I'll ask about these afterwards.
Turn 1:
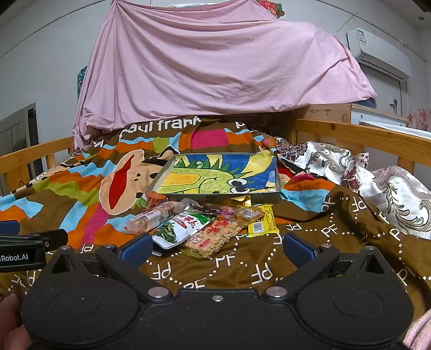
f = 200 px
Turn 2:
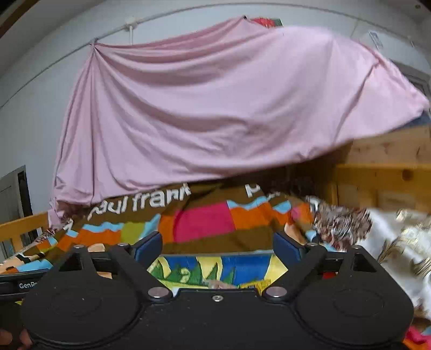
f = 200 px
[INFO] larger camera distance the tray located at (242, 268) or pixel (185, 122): pixel (185, 122)
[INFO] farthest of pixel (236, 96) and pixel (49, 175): pixel (49, 175)
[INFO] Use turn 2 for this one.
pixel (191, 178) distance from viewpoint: 61.7 centimeters
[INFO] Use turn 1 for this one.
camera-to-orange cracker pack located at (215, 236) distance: 32.3 centimeters
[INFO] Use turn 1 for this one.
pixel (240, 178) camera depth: 60.9 centimeters
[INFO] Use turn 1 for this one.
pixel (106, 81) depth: 92.3 centimeters
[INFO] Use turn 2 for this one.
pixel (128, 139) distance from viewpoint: 75.1 centimeters
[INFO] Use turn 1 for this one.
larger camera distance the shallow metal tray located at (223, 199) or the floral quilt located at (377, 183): the shallow metal tray
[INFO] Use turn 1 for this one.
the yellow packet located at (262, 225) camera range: 35.0 centimeters
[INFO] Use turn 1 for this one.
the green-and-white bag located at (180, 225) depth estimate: 34.4 centimeters
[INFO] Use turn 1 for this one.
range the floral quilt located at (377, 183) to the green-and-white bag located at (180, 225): 38.2 centimeters
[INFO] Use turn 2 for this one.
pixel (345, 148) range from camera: 49.7 centimeters
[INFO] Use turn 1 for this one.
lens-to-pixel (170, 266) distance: 28.3 centimeters
